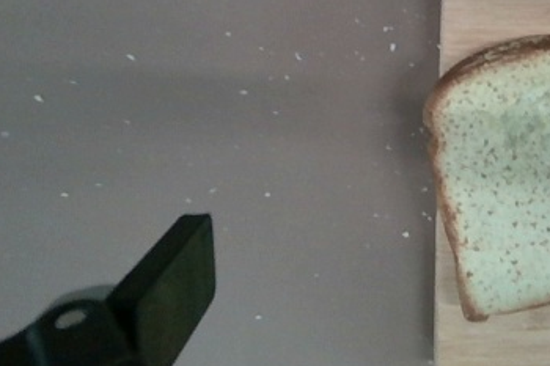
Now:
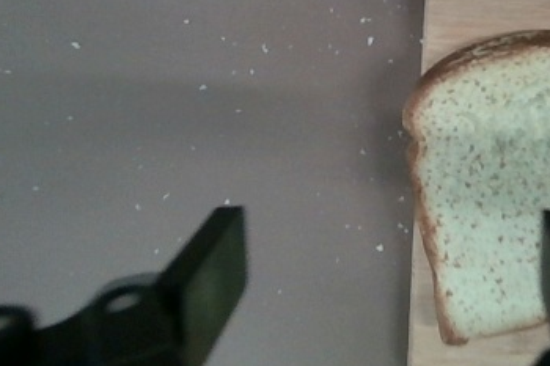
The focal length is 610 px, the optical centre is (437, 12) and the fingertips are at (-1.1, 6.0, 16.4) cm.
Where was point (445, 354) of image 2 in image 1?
[468, 330]
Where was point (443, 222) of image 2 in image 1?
[462, 210]
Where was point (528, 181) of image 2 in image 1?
[538, 171]
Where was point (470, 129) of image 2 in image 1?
[484, 125]
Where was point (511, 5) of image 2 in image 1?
[519, 12]
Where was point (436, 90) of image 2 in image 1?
[452, 91]
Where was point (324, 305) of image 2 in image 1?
[356, 287]
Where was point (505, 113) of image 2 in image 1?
[515, 111]
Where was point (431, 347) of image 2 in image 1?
[455, 324]
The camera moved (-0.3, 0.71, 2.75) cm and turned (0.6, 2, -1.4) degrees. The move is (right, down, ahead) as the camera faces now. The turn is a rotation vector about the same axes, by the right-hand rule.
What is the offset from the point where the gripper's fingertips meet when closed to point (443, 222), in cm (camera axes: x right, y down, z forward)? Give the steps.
Match in image 1: (462, 210)
Lens distortion: small
Without the rotation = (462, 210) rotated by (-0.6, -2, 1.4) degrees = (436, 217)
Parallax in x = 436 − 443 = -7 px, too small to triangulate
Depth by eye ≈ 26.7 cm
Right of the camera = (x − centre x) × depth / focal length = (443 − 437) × 26.7 / 610 = 0.3 cm
Down from the camera = (y − centre y) × depth / focal length = (222 − 12) × 26.7 / 610 = 9.2 cm
From the fingertips = (right, down, depth) − fingertips = (0.3, 9.2, 26.7) − (-1.1, 6.0, 16.4) = (1.4, 3.2, 10.3) cm
If I closed now, would that point be between the fingertips? no
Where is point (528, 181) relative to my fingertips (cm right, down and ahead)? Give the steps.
Match in image 1: (538, 171)
Lens distortion: small
Without the rotation = (538, 171) rotated by (-0.6, -2, 1.4) degrees = (513, 179)
Parallax in x = 513 − 528 = -15 px
Pixels from centre = 513 − 437 = 76 px
Depth = (focal length × move right − pixels from centre × move ahead) / parallax = (610 × (-0.3) − 76 × 2.75) / (-15) = (-183 − 209) / (-15) = -392 / (-15) = 26.1 cm
Right of the camera = (x − centre x) × depth / focal length = (528 − 437) × 26.1 / 610 = 3.9 cm
Down from the camera = (y − centre y) × depth / focal length = (181 − 12) × 26.1 / 610 = 7.2 cm
From the fingertips = (right, down, depth) − fingertips = (3.9, 7.2, 26.1) − (-1.1, 6.0, 16.4) = (5.0, 1.2, 9.7) cm
If I closed now, would that point be between the fingertips? no
